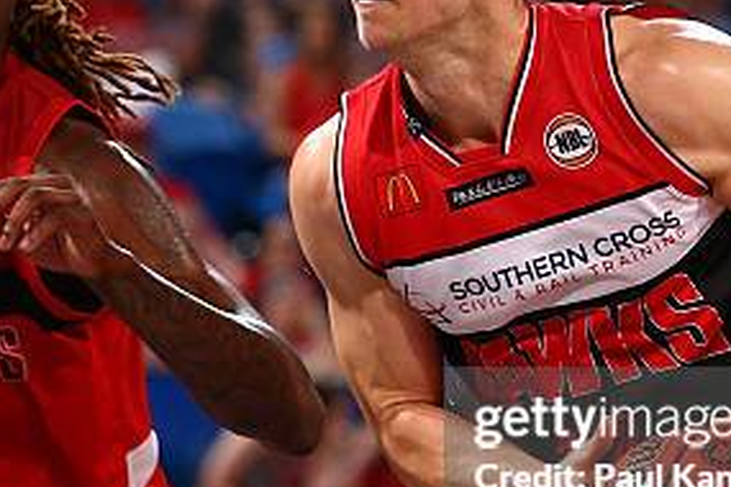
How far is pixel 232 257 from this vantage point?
22.4 meters

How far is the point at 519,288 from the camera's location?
29.7 ft

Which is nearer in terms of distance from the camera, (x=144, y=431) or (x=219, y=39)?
(x=144, y=431)

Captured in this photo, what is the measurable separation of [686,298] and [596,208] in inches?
8.8

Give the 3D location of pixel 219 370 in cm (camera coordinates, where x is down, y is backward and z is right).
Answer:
(20, -833, -23)

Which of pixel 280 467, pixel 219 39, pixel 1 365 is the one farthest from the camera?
pixel 219 39

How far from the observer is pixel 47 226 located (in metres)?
7.71

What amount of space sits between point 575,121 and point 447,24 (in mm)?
308

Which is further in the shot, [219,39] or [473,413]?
[219,39]

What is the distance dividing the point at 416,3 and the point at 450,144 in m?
0.29

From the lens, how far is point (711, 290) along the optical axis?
29.6 ft

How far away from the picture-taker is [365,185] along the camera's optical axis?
9275mm

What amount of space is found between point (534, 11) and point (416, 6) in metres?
0.33

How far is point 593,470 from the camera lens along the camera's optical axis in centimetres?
863

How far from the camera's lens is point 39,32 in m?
9.50

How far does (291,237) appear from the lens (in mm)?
21186

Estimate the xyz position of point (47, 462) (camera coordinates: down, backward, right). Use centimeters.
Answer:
(37, -907, -54)

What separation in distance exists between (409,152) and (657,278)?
526 millimetres

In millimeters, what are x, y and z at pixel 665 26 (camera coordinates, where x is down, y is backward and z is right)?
(-372, -9134, 515)

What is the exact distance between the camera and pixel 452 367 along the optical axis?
953 cm

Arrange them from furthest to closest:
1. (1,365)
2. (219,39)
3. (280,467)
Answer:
(219,39) → (280,467) → (1,365)

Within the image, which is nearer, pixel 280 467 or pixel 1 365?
pixel 1 365

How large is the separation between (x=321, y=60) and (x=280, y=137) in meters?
0.40
